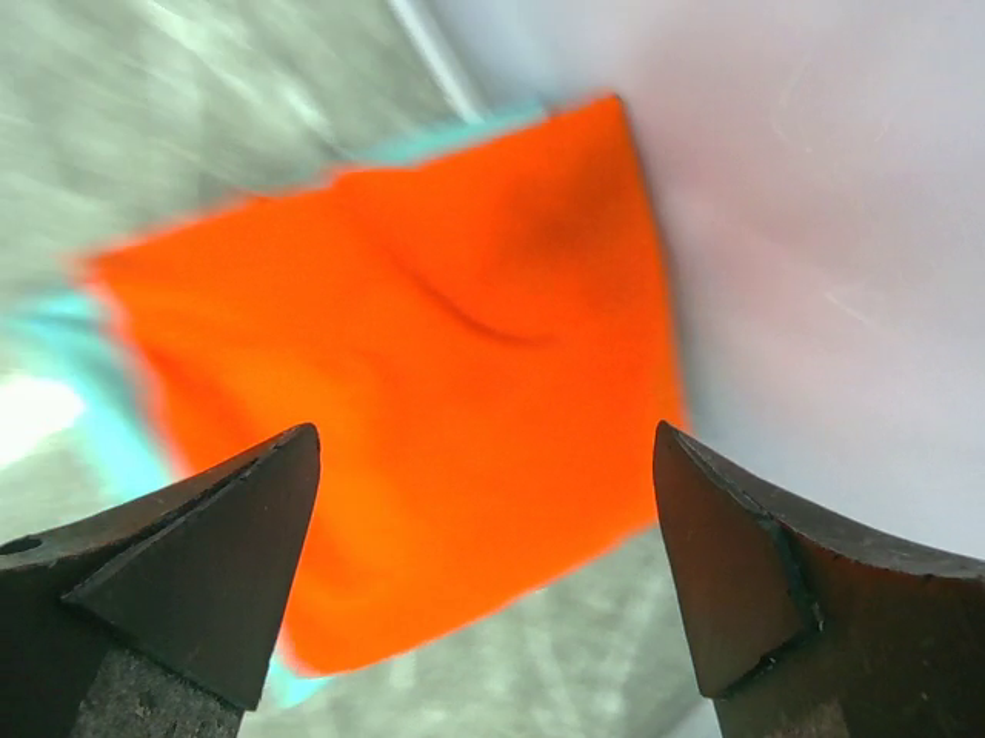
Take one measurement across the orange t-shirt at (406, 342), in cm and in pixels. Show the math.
Real size ~ 20.9 cm
Edge pixels: (346, 171), (501, 606)
Size in the image = sqrt((501 - 346)**2 + (606 - 171)**2) = 462 px
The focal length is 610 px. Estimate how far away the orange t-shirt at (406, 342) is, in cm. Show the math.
Distance = focal length * real size / size in the image = 610 * 20.9 / 462 = 27.6 cm
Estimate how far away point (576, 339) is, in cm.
27.4
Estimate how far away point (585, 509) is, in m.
0.295
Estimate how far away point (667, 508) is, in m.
0.135
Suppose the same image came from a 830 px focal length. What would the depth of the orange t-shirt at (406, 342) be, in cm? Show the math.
Distance = focal length * real size / size in the image = 830 * 20.9 / 462 = 37.5 cm
